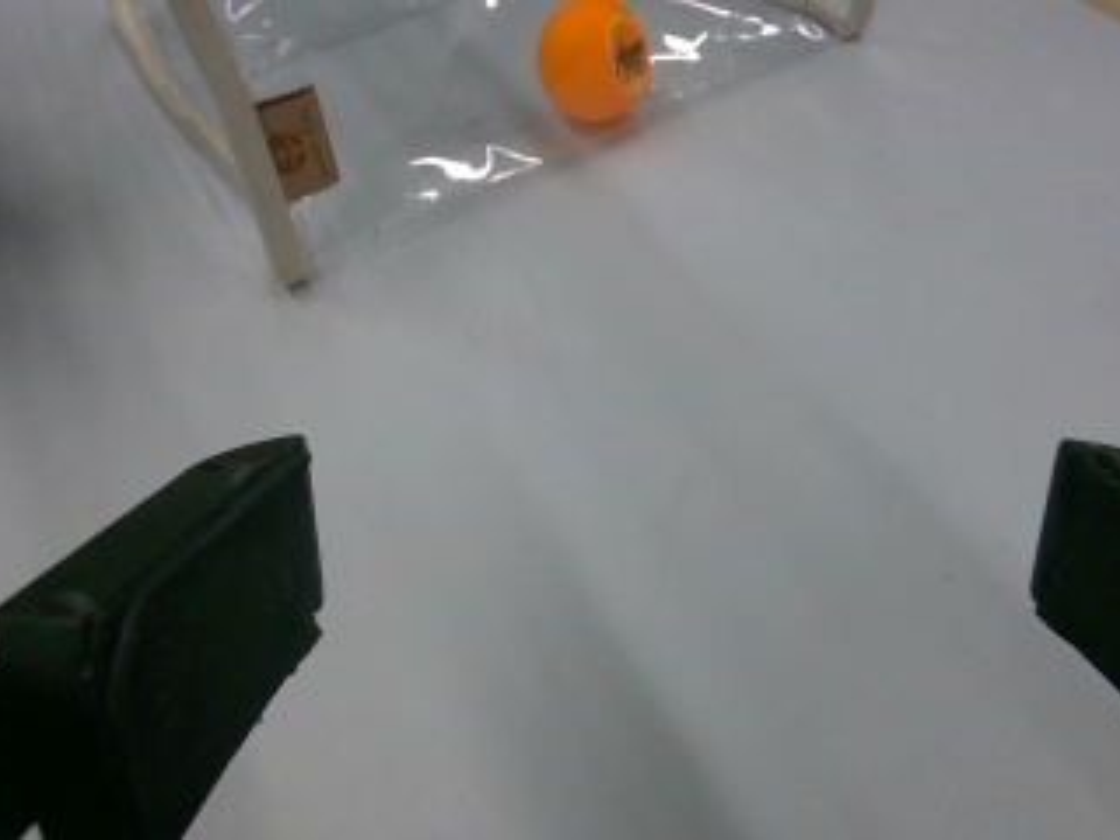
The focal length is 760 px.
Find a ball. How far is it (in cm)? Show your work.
Position in the image: (596, 61)
Edge pixels: (537, 64), (649, 64)
Apparent span = 649 − 537 = 112 px
Physical span ≈ 3.9 cm
Distance from the camera = focal length × physical span ÷ apparent span = 760 × 3.9 ÷ 112 = 26.5 cm
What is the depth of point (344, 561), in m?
0.193
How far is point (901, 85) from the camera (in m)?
0.292
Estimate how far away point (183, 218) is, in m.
0.265
